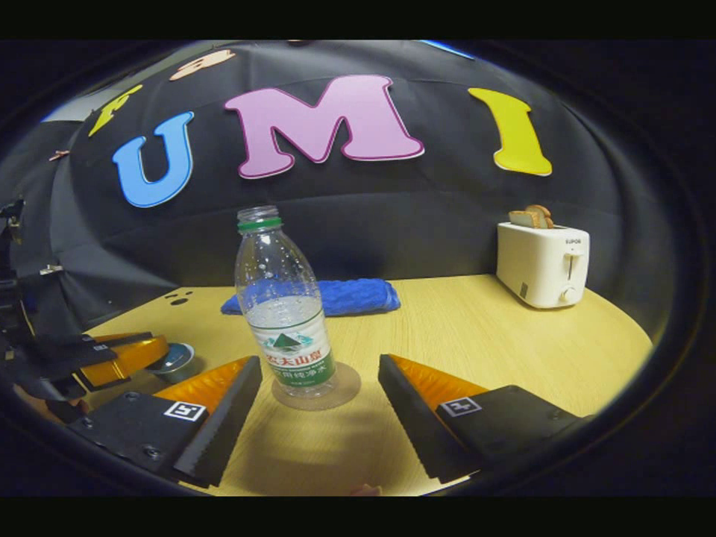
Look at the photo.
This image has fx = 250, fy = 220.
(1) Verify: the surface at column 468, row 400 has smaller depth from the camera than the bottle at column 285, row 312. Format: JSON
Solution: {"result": true}
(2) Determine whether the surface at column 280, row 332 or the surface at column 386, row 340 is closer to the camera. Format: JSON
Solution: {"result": "surface at column 280, row 332"}
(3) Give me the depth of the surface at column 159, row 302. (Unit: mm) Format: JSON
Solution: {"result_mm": 540}
